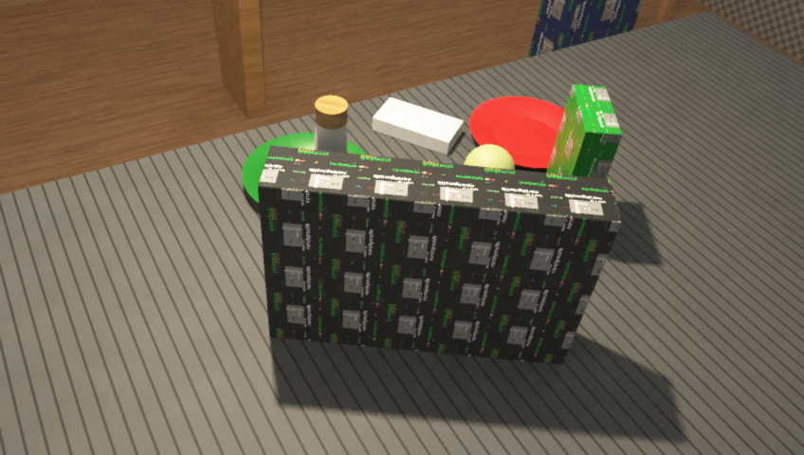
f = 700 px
1. Find out if pixel (383, 331) is farther than 1 metre from the camera
Write 1 for yes and 0 for no.
0
2. Work out how far the plate at (519, 128) is from the camera's viewpoint.
Approx. 1.029 metres
3. What's the difference between how far pixel (191, 23) is and how far pixel (560, 227) is from the camera?
Approx. 2.401 metres
